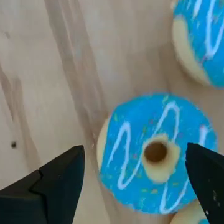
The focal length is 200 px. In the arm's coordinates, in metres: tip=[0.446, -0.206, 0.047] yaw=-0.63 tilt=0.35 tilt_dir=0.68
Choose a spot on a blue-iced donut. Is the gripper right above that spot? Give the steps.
Blue-iced donut: pixel (155, 156)
Going straight down, the gripper lands at: (128, 144)
Gap right in the image: about 0.020 m
Gap up in the image: about -0.010 m
Image right, in the arm's axes = (cos(yaw), sin(yaw)) = (cos(-0.63), sin(-0.63)) = (0.808, -0.589)
Image up, in the arm's axes = (-sin(yaw), cos(yaw)) = (0.589, 0.808)
Move = gap right * image right + gap up * image up = 0.020 * (0.808, -0.589) + (-0.010) * (0.589, 0.808) = (0.010, -0.020) m
Goal = tip + move = (0.446, -0.206) + (0.010, -0.020) = (0.456, -0.226) m
Distance to move = sqrt(0.010^2 + (-0.020)^2) = 0.022 m
Lined up (within 0.02 m)? 0.022 >= 0.02, so no
